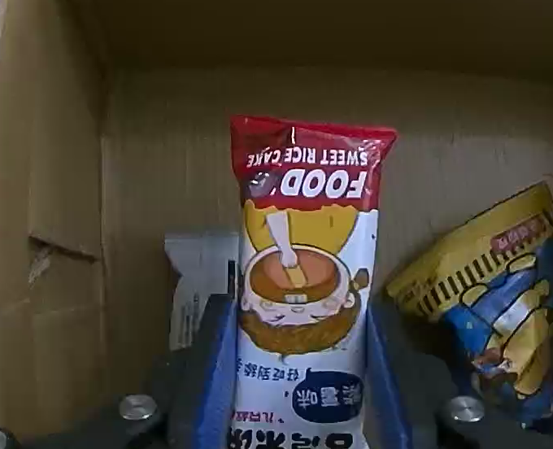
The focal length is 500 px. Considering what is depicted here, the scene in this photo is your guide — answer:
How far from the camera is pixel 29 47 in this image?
104 mm

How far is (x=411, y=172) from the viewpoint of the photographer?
206mm

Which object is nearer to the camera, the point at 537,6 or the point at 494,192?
the point at 537,6

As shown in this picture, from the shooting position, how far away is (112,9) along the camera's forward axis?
14.6 centimetres

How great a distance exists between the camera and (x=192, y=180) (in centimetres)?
19.3

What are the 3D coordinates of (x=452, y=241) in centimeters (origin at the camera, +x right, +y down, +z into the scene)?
(6.7, 0.7, 18.3)

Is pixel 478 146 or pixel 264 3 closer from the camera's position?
pixel 264 3

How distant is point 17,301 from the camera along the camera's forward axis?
9.8cm

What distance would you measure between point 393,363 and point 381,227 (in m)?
0.111

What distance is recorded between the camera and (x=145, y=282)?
18.5 centimetres

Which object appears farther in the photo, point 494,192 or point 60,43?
point 494,192

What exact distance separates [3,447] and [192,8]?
0.453ft

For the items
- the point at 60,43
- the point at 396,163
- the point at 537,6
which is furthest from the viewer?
the point at 396,163

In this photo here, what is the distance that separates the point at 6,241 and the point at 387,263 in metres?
0.146

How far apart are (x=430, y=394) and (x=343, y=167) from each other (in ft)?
0.190

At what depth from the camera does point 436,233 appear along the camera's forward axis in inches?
8.02

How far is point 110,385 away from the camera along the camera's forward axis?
17.5 centimetres

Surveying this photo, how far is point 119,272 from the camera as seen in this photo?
0.185 m

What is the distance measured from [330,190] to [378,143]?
0.017 metres

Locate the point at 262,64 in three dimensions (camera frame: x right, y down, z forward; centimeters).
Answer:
(-0.6, -6.6, 19.9)

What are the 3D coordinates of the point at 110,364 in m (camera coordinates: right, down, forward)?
(-0.063, 0.054, 0.178)

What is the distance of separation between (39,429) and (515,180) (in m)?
0.211

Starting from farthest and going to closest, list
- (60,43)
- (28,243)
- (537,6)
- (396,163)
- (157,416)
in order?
(396,163), (537,6), (60,43), (28,243), (157,416)
